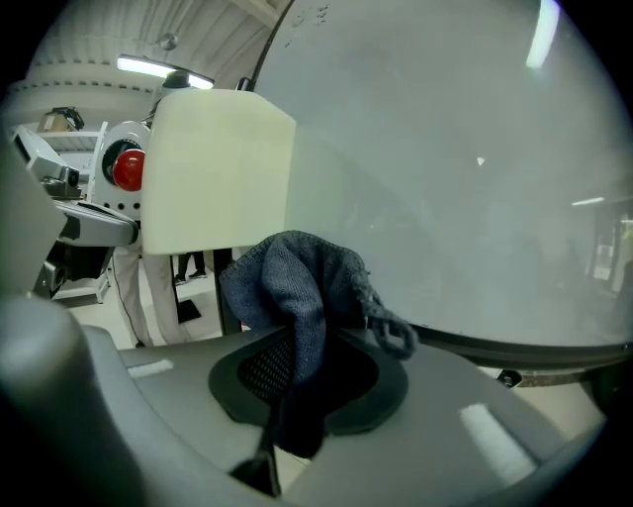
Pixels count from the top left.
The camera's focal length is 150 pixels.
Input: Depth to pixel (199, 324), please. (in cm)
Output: 89.0 cm.
